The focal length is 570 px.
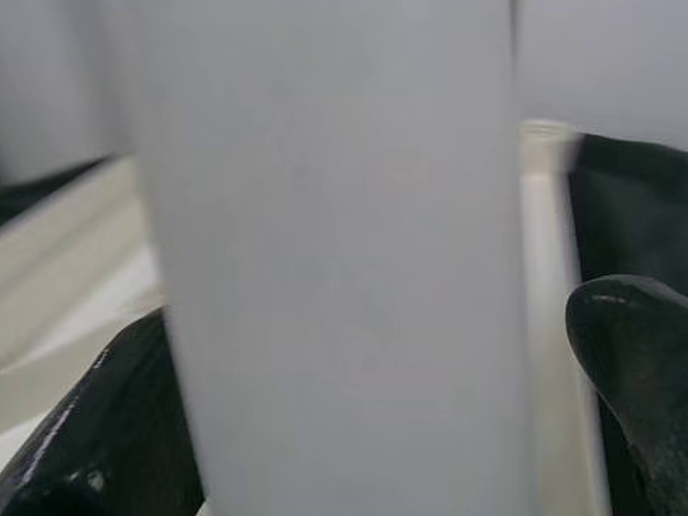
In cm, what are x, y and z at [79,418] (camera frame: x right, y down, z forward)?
(-2.9, 1.8, 6.4)

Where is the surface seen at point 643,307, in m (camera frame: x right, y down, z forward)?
(0.043, 0.007, 0.080)

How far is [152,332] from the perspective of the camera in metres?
0.075

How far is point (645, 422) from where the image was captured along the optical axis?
75 millimetres

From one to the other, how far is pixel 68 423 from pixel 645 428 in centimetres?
7.1

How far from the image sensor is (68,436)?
0.062m

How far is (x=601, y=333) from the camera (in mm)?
87

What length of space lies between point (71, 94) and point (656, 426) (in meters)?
0.942

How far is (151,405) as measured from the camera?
0.221 feet

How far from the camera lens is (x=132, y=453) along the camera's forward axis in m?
0.063

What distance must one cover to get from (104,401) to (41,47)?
3.095 ft

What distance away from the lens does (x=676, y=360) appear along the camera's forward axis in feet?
0.234

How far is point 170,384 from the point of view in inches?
2.77

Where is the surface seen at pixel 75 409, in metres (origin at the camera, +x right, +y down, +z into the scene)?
(-0.030, 0.017, 0.065)

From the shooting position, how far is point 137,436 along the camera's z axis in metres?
0.064
